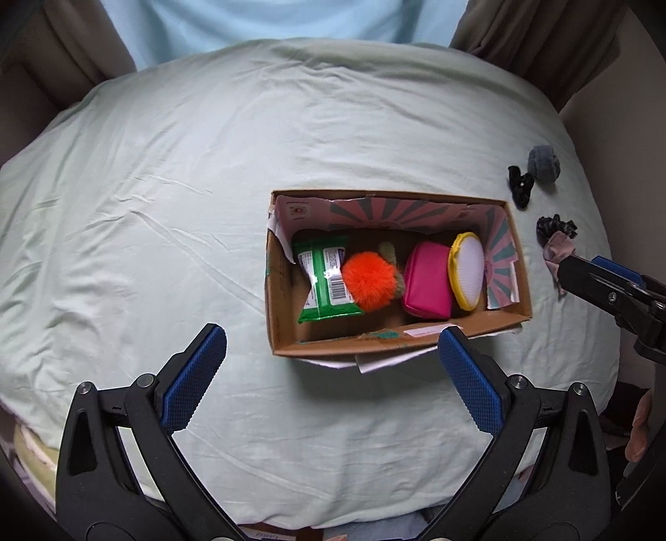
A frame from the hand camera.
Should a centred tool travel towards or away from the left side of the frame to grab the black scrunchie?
Away from
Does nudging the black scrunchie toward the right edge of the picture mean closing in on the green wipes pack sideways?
No
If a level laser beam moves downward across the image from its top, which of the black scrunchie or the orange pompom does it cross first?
The black scrunchie
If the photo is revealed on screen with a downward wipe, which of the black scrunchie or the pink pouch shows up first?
The black scrunchie
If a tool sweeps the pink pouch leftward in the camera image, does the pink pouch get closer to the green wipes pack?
Yes
